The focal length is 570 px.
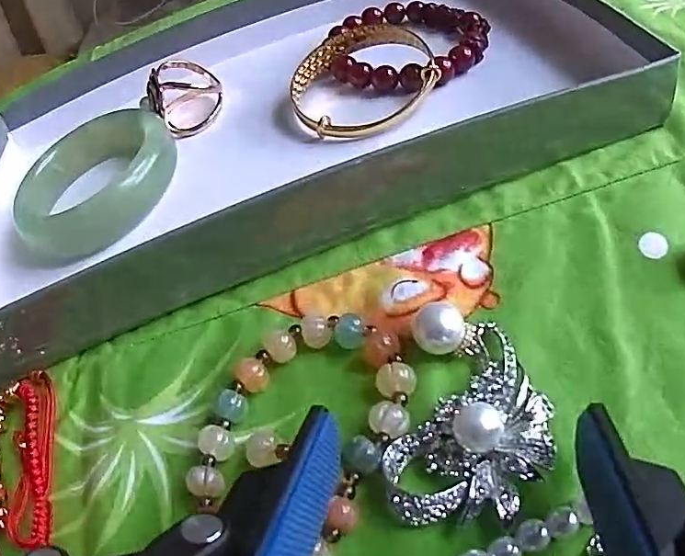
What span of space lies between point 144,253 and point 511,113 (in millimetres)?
116

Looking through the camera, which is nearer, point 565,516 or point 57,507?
point 565,516

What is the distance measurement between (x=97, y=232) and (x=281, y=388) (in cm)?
10.0

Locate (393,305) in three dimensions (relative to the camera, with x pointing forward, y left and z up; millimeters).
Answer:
(160, -14, -8)

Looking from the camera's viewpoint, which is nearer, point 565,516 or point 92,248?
point 565,516

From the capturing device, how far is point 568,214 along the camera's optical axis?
0.551 feet

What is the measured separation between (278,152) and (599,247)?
127 mm

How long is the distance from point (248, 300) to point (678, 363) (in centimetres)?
12.6

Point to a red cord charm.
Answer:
[16,485]

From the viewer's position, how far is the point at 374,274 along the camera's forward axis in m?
0.171

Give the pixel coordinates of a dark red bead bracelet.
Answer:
(420, 49)

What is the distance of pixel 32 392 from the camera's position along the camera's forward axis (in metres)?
0.162

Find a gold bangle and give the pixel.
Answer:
(360, 90)

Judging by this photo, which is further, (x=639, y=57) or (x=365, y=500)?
(x=639, y=57)

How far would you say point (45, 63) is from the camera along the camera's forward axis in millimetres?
827

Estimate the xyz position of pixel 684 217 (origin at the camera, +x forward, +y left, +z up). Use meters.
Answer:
(0.156, -0.108, 0.020)

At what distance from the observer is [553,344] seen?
5.57 inches

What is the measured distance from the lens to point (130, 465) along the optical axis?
0.147 meters

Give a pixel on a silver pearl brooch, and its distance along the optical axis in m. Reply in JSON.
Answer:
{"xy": [475, 458], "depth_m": 0.120}

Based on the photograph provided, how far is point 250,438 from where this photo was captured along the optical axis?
145mm

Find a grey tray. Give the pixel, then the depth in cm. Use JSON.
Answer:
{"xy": [535, 136], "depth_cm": 17.1}

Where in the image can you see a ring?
(183,95)

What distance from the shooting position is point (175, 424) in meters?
0.154
